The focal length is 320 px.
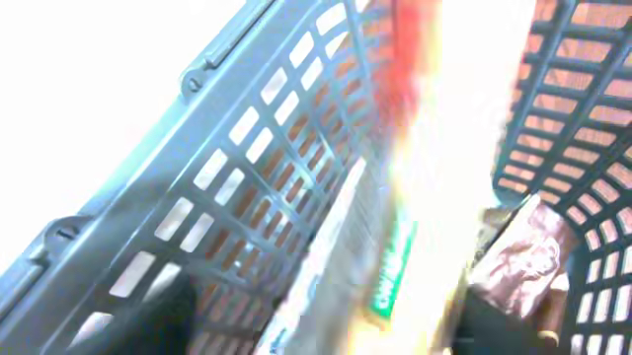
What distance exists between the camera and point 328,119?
0.922 ft

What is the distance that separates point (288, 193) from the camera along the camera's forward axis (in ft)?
0.892

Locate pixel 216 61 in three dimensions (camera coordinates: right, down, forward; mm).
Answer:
(-58, -66, 182)

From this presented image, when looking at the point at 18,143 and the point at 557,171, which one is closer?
the point at 18,143

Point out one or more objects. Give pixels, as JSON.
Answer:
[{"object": "packet", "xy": [415, 59]}]

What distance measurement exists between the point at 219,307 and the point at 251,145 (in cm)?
12.8

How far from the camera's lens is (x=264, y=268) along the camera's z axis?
0.277m

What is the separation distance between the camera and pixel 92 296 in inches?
6.37

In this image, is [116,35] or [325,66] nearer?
[325,66]

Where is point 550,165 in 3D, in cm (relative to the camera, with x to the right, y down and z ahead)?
(20.4, -1.2, 27.9)

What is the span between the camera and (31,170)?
26.1cm

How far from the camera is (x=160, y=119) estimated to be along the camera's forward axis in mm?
172

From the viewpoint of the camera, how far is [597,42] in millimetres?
190

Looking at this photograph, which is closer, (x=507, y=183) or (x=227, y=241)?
(x=227, y=241)

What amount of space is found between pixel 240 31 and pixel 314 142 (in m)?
0.113

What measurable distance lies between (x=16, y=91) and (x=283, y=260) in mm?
250

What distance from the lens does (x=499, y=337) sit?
0.211ft

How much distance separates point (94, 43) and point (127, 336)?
302 mm
